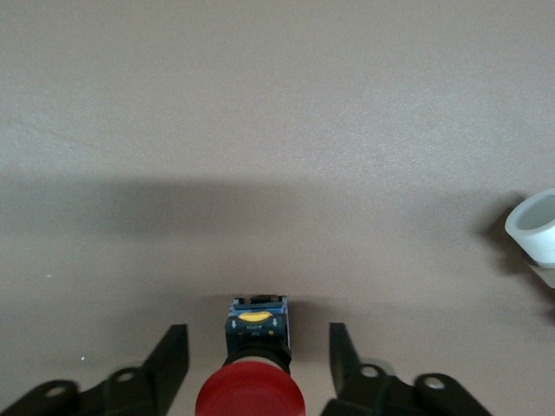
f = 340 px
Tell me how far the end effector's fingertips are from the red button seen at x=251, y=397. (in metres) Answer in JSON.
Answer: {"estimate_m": 0.053}
